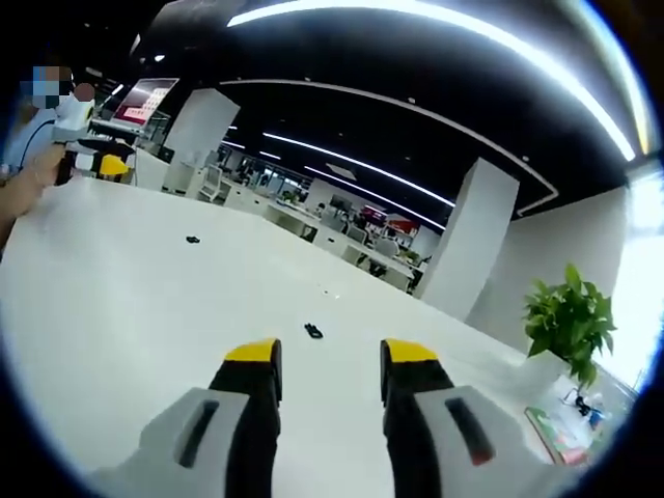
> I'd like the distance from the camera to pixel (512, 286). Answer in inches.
82.0
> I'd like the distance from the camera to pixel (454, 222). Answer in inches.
98.0
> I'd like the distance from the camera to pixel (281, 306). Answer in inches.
14.1
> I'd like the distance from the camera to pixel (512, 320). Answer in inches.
70.5
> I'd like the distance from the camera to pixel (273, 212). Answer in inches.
118.3
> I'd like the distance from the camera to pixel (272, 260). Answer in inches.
22.9
